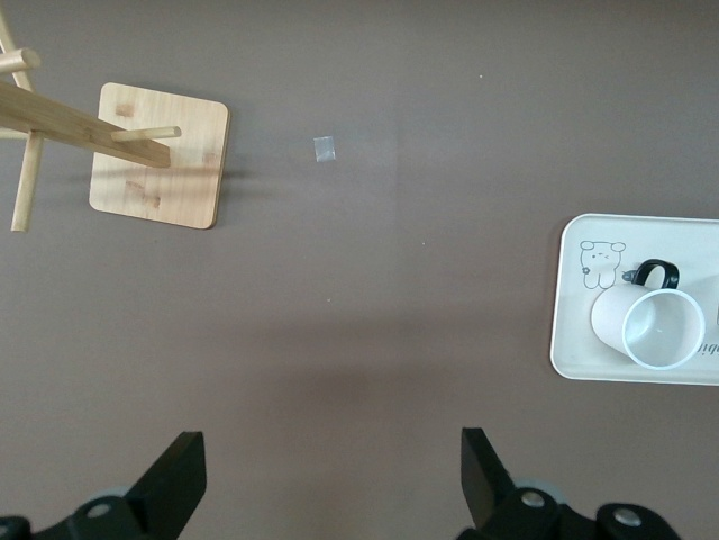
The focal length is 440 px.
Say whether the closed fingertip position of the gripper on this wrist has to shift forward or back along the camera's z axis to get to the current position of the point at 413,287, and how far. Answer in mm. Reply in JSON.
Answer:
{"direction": "forward", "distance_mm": 408}

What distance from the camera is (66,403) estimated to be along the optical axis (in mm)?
590

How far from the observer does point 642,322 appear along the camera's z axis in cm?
57.6

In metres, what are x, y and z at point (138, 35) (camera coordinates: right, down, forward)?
(-0.281, -0.299, 0.539)

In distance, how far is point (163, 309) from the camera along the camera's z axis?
0.576 meters

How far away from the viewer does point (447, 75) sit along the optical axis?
54.4 centimetres

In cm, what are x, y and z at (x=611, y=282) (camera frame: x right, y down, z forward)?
(32.9, 1.1, 57.2)

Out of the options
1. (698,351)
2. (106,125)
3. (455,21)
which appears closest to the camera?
(106,125)

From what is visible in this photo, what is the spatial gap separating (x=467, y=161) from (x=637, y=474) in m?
0.490

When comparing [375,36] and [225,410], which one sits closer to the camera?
[375,36]

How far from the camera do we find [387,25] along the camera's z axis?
538mm

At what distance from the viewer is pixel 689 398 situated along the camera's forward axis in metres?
0.588

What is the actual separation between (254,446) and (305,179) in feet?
1.202

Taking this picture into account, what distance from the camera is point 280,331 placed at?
578 mm

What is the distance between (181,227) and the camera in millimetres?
564

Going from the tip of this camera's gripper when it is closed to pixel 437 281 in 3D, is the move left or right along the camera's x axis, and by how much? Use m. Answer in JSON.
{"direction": "right", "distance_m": 0.108}

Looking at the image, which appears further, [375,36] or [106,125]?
[375,36]

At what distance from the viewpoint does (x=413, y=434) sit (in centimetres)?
59.2

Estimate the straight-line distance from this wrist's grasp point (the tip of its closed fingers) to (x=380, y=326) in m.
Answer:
0.415

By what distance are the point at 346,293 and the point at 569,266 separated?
29.4cm

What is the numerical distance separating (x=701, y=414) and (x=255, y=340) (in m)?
0.615

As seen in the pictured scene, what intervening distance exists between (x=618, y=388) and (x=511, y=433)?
0.514ft

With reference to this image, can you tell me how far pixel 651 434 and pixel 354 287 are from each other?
45.6 centimetres

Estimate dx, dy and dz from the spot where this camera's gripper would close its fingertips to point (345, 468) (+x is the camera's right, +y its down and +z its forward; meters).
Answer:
(-0.014, 0.205, 0.434)

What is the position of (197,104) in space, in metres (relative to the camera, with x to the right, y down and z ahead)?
(-0.207, -0.213, 0.539)

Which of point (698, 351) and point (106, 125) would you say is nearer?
point (106, 125)

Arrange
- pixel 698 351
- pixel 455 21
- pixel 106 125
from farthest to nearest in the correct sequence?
pixel 698 351 → pixel 455 21 → pixel 106 125
